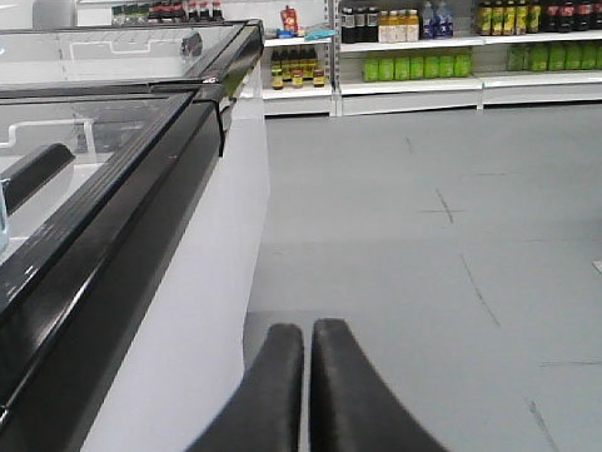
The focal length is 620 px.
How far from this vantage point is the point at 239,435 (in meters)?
0.081

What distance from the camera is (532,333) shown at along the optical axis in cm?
173.0

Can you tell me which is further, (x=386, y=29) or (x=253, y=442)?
(x=386, y=29)

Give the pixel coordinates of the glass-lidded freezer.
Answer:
(110, 173)

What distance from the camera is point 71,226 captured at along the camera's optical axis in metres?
0.479

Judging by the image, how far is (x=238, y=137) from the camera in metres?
1.200

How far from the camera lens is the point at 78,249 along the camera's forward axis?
1.440ft

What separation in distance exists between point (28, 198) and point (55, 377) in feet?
0.855

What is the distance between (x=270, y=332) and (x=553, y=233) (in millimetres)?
2354

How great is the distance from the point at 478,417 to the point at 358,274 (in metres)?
0.712

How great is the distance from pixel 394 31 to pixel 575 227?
76.80 inches

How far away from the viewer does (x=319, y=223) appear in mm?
2455

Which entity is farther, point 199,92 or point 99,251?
point 199,92

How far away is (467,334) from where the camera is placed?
5.708 feet

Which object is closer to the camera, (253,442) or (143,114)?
(253,442)

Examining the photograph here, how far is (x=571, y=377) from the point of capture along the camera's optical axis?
1556 mm

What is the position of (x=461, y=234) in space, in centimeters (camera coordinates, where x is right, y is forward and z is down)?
(59.8, 230.4, 3.2)

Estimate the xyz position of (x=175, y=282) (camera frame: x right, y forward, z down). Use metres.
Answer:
(-0.124, 0.618, 0.056)
